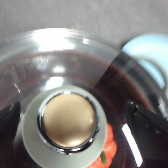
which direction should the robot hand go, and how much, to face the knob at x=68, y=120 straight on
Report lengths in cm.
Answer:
left 0.3 cm, then down 1.0 cm
